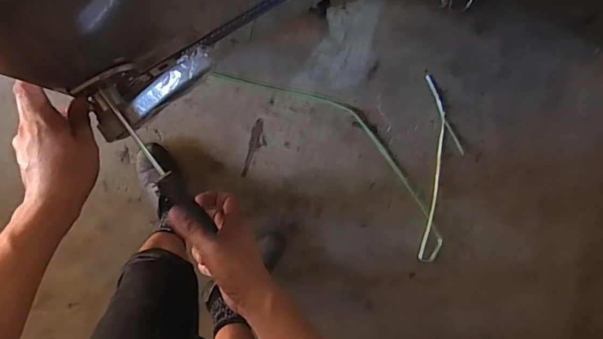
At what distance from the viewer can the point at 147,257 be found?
0.84 m

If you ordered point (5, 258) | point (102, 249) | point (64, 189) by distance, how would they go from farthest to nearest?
point (102, 249) → point (64, 189) → point (5, 258)

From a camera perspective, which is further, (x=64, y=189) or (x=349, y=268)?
(x=349, y=268)

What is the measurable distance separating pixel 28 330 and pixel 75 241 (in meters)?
0.29

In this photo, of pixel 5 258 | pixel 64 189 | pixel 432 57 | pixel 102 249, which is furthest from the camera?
pixel 432 57

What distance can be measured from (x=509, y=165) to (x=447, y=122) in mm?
289

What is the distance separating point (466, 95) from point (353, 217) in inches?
22.05

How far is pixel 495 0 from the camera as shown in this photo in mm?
1345

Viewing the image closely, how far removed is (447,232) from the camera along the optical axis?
1.41 meters

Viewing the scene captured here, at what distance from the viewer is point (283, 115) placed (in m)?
1.33

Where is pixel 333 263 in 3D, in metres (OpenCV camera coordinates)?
(0.103, 0.306, 1.373)

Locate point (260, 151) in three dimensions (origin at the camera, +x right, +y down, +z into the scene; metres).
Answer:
(-0.129, -0.058, 1.322)

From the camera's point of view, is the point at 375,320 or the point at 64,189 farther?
the point at 375,320

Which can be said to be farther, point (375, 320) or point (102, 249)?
point (375, 320)

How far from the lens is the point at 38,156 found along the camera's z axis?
16.63 inches

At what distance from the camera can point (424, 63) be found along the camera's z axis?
4.522ft

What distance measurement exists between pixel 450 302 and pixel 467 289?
0.07 m

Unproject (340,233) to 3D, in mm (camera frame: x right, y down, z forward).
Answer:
(126, 208, 1375)

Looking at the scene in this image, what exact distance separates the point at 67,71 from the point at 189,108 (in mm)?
811

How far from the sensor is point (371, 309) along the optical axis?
1.40 meters

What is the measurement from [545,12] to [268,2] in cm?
111.5

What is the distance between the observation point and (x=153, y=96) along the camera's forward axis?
1.475ft

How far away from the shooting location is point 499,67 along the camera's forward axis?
1408mm
